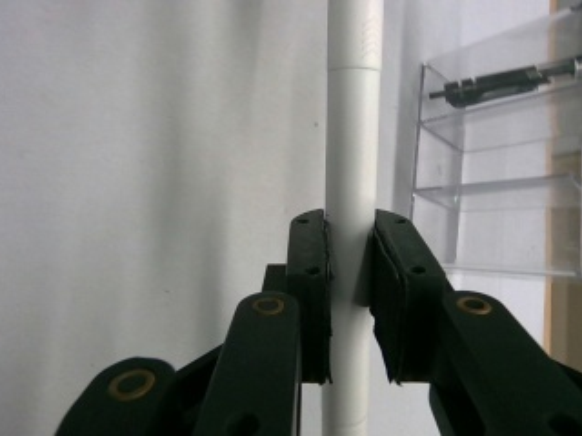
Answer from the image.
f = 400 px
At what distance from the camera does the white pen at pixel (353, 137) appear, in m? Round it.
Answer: The depth is 0.08 m.
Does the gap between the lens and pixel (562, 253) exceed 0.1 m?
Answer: yes
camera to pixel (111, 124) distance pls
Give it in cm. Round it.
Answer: 12 cm, roughly.
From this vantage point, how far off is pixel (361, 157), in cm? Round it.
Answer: It's roughly 8 cm from the lens.
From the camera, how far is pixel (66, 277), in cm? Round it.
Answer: Close to 11 cm.
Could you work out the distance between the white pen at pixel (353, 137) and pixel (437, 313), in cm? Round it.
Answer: Around 4 cm, point to point.
